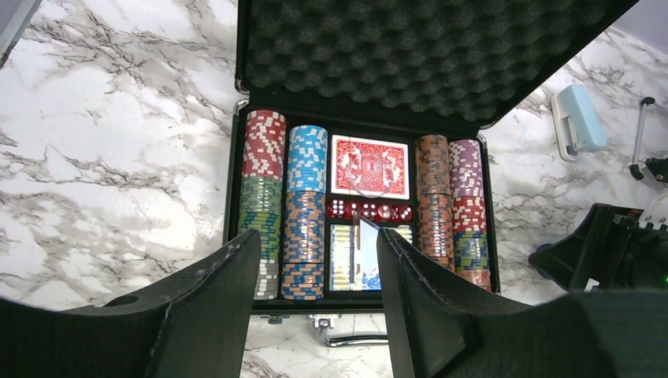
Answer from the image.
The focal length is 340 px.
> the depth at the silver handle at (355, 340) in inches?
about 13.6 inches
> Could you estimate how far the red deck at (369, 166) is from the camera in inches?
about 14.7 inches
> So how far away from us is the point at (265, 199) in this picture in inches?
about 12.3 inches
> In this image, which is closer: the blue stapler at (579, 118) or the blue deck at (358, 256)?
the blue deck
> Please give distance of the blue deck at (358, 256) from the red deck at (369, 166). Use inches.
about 3.9 inches
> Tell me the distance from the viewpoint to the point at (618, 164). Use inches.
about 20.7 inches
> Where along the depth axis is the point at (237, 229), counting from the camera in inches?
about 12.5 inches
